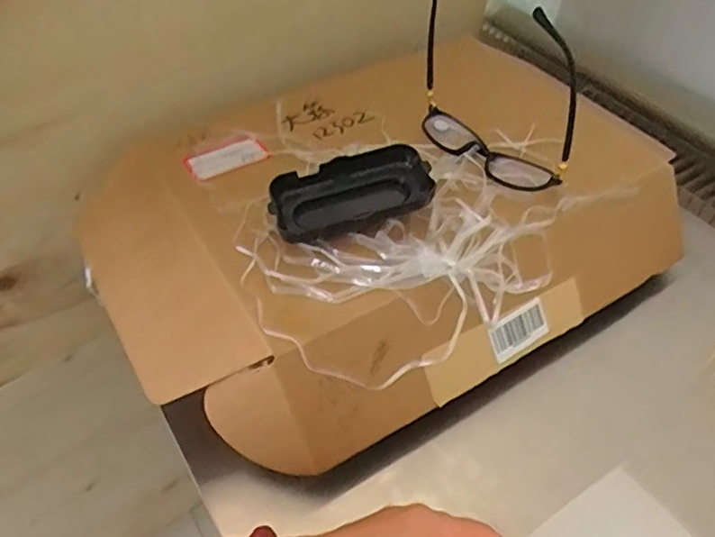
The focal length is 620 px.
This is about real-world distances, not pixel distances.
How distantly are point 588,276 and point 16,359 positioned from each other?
55.1cm

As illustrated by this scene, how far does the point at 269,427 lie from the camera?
378mm

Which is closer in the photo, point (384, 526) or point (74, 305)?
point (384, 526)

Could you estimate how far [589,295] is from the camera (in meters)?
0.464

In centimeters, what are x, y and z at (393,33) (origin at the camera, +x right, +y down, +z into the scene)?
(3.8, -24.5, 64.4)

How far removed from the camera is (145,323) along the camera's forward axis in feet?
1.325

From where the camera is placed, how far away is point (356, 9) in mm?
596

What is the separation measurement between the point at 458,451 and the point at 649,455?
12.9 centimetres

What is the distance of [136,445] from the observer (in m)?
0.887

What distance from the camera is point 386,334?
39.0 centimetres

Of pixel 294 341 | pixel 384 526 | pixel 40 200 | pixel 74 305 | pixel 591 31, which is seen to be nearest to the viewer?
pixel 384 526

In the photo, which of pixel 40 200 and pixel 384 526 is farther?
pixel 40 200

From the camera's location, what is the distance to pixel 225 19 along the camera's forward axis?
0.514 meters

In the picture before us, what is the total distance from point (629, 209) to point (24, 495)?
803 millimetres

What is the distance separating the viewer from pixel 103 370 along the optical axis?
74.8 cm

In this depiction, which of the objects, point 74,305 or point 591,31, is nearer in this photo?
point 74,305

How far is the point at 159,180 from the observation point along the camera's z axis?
0.462 m

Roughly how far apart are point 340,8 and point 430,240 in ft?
0.959

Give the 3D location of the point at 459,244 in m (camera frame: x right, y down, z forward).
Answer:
(0.066, -0.015, 0.398)

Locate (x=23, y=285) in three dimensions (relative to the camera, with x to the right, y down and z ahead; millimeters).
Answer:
(-313, 16, 580)

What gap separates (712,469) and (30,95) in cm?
56.0

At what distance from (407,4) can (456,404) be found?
0.419 m

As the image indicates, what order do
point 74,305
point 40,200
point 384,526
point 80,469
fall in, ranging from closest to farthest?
point 384,526
point 40,200
point 74,305
point 80,469
